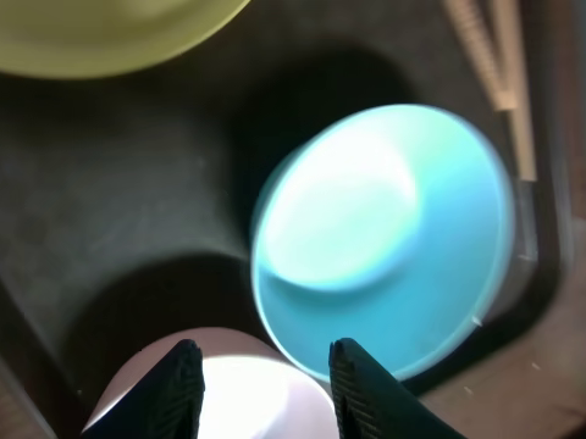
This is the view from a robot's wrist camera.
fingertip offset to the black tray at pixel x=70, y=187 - left 3 inches, up 0 inches, forward 3 inches
